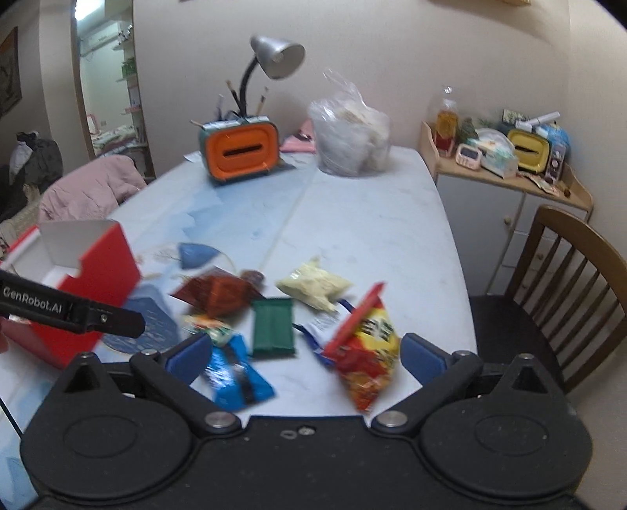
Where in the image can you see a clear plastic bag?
[348, 137]

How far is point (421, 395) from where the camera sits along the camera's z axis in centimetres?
6.5

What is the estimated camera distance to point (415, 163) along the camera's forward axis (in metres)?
0.81

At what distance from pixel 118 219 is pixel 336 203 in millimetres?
509

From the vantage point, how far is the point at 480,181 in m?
0.68

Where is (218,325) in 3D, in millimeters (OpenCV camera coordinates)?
(-99, 65, 310)

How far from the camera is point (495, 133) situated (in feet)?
2.22

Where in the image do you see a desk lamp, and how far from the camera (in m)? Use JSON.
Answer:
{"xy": [274, 59], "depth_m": 0.648}

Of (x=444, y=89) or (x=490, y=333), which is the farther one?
(x=444, y=89)

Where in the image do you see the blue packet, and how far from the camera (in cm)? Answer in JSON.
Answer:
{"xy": [235, 372], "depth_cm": 26.2}

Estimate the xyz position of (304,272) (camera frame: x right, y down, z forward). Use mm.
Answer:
(-5, 6, 361)

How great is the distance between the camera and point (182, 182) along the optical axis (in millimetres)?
728

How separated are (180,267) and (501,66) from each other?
1.17 m

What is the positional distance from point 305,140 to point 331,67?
0.30m

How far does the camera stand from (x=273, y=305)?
36.2 cm

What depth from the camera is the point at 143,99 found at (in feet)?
3.47

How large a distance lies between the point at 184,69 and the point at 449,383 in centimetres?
136.1

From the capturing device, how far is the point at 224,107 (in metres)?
1.03

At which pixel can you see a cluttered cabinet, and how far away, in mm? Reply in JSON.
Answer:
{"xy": [505, 188], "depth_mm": 668}

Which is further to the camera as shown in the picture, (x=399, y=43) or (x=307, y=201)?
(x=399, y=43)

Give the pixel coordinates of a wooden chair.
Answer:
(568, 282)
